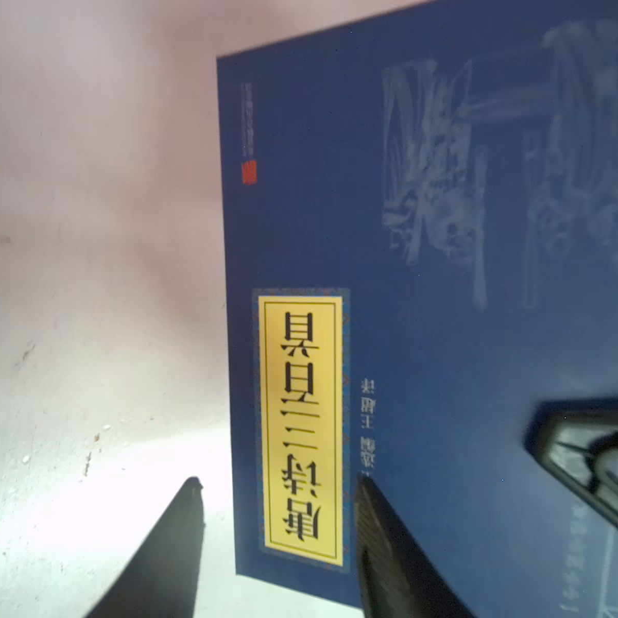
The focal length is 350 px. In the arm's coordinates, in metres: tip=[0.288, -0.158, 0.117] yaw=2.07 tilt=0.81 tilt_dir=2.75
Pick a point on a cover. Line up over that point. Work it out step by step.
Cover: pixel (464, 149)
Going straight down, the gripper lands at: (145, 411)
Gap right in the image ~ 0.044 m
Gap up in the image ~ 0.092 m
Image right, in the arm's axes = (cos(yaw), sin(yaw)) = (cos(2.07), sin(2.07)) = (-0.479, 0.878)
Image up, in the arm's axes = (-sin(yaw), cos(yaw)) = (-0.878, -0.479)
Move = gap right * image right + gap up * image up = 0.044 * (-0.479, 0.878) + 0.092 * (-0.878, -0.479) = (-0.102, -0.005) m
Target = tip + move = (0.288, -0.158) + (-0.102, -0.005) = (0.186, -0.163) m
Length of the move = sqrt((-0.102)**2 + (-0.005)**2) = 0.102 m
Lined up already (within 0.02 m)? 0.102 >= 0.02, so no
